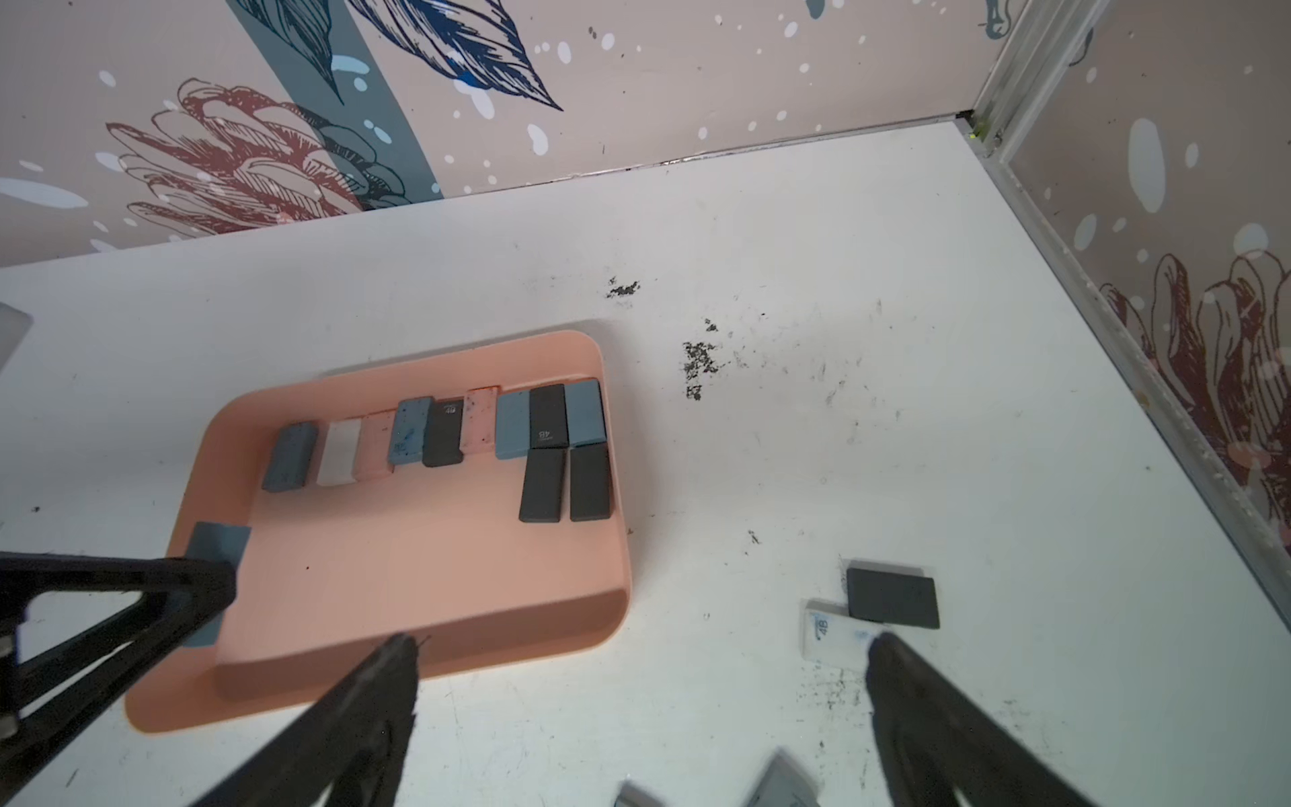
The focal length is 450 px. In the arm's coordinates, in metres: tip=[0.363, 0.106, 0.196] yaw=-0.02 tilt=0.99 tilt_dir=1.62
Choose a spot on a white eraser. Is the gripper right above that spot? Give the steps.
White eraser: at (830, 632)
Going straight down, the gripper lands at: (680, 673)
Offset right in the picture: about 0.083 m
Offset up in the picture: about 0.019 m
Picture right, in the arm's axes = (cos(yaw), sin(yaw)) = (cos(-0.02), sin(-0.02)) = (1.000, -0.020)
Picture up, in the arm's axes = (-sin(yaw), cos(yaw)) = (0.020, 1.000)
Move = offset right * picture right + offset up * picture up = 0.083 * (1.000, -0.020) + 0.019 * (0.020, 1.000) = (0.083, 0.017) m
Target = tip + move = (0.363, 0.106) + (0.083, 0.017) = (0.446, 0.123) m
Distance to move = sqrt(0.083^2 + 0.017^2) = 0.085 m
Lined up (within 0.02 m)? 0.085 >= 0.02, so no
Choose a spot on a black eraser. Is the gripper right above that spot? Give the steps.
Black eraser: at (893, 598)
Going straight down, the gripper lands at: (680, 673)
Offset right in the picture: about 0.120 m
Offset up in the picture: about 0.034 m
Picture right, in the arm's axes = (cos(yaw), sin(yaw)) = (cos(-0.02), sin(-0.02)) = (1.000, -0.020)
Picture up, in the arm's axes = (-sin(yaw), cos(yaw)) = (0.020, 1.000)
Move = offset right * picture right + offset up * picture up = 0.120 * (1.000, -0.020) + 0.034 * (0.020, 1.000) = (0.121, 0.032) m
Target = tip + move = (0.363, 0.106) + (0.121, 0.032) = (0.484, 0.138) m
Distance to move = sqrt(0.121^2 + 0.032^2) = 0.125 m
Lined up (within 0.02 m)? 0.125 >= 0.02, so no
